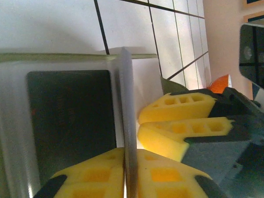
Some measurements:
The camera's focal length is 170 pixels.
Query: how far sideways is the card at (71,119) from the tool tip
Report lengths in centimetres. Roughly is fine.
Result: Looks like 4 centimetres to the left.
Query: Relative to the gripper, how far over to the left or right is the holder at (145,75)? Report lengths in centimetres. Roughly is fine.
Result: Close to 2 centimetres to the right.
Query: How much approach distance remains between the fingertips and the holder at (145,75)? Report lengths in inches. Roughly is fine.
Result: Approx. 4 inches.
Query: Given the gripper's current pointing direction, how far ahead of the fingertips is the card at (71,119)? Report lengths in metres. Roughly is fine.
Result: That'd be 0.02 metres.
